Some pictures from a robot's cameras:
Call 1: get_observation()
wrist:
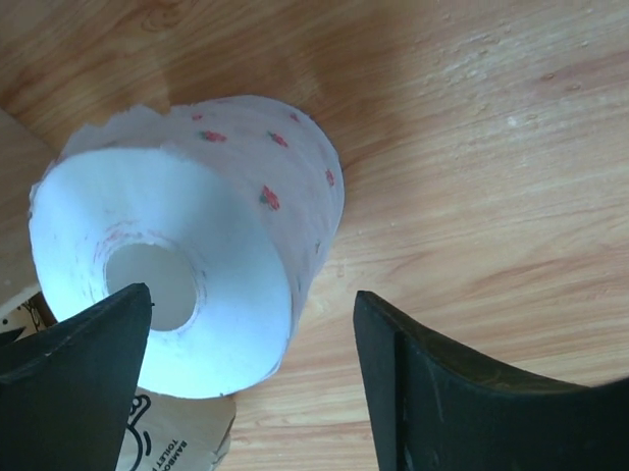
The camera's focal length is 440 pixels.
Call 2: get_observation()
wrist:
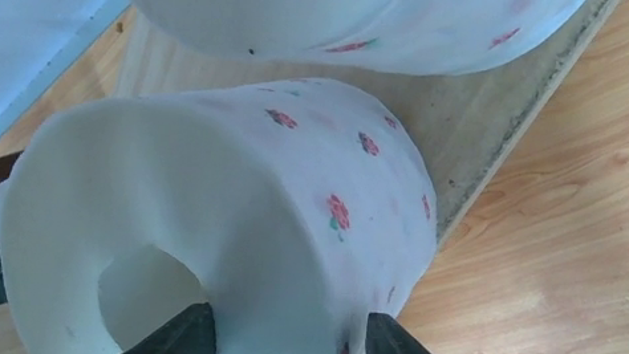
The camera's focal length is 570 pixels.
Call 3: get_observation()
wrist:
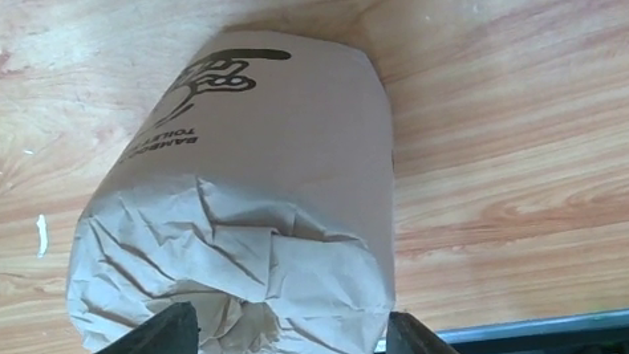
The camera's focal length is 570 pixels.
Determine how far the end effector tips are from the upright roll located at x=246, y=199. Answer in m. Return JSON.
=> {"answer_m": 0.033}
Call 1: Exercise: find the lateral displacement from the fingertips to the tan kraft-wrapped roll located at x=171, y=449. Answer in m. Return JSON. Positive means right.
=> {"right_m": -0.054}
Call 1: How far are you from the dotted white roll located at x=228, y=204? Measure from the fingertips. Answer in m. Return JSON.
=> {"answer_m": 0.033}
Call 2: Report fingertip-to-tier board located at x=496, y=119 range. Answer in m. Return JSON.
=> {"answer_m": 0.114}
